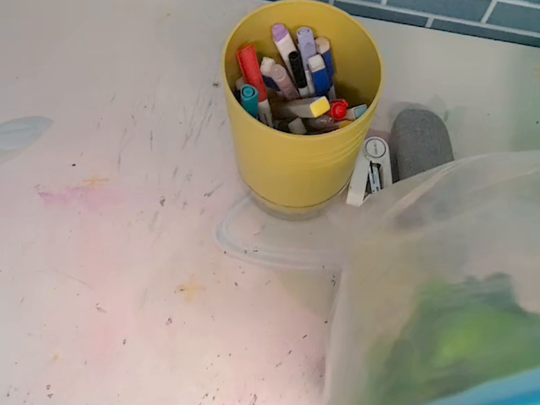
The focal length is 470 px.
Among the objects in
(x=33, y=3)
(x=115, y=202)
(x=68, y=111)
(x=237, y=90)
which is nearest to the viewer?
(x=237, y=90)

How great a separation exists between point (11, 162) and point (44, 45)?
0.433ft

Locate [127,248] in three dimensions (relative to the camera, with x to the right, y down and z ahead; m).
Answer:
(-0.122, 0.037, 0.443)

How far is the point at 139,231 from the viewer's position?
44.9 centimetres

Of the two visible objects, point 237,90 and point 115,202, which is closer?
point 237,90

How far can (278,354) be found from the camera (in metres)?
0.407

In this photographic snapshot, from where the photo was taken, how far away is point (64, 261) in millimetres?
441

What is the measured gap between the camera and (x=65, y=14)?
546 mm

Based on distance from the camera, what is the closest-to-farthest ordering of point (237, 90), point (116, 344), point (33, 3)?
1. point (237, 90)
2. point (116, 344)
3. point (33, 3)

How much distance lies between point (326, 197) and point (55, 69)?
315mm

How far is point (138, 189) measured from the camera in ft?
1.523

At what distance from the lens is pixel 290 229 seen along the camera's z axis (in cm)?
44.5

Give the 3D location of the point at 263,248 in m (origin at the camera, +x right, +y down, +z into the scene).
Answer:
(-0.003, 0.039, 0.439)

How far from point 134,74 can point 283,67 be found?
0.725 feet

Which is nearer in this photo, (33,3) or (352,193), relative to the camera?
(352,193)

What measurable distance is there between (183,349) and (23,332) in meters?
0.128

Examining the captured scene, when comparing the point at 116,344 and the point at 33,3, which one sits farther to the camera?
the point at 33,3

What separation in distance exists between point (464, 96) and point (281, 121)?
255 mm

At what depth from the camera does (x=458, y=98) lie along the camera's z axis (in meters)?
0.501

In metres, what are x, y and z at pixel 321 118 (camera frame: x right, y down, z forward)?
(0.039, -0.056, 0.332)

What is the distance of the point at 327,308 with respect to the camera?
0.418m

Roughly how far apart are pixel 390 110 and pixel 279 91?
0.177 m

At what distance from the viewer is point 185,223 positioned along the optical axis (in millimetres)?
450
